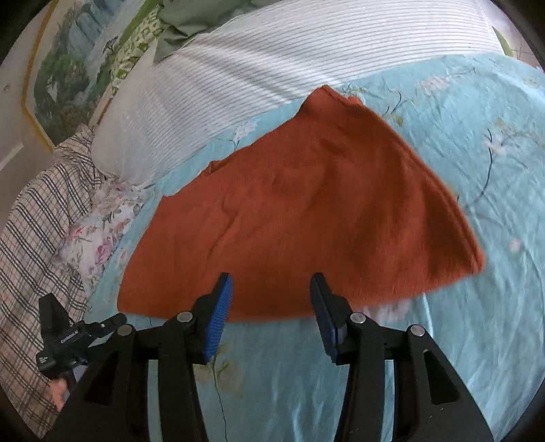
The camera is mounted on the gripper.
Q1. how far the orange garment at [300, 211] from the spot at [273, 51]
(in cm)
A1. 36.5

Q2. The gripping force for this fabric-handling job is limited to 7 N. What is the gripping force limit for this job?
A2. The gripping force limit is 7 N.

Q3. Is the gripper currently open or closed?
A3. The gripper is open.

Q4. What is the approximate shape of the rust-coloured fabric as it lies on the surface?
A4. An irregular, roughly triangular shape

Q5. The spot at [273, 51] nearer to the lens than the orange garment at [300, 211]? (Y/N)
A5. N.

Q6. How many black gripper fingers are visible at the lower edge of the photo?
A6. Two black gripper fingers are visible.

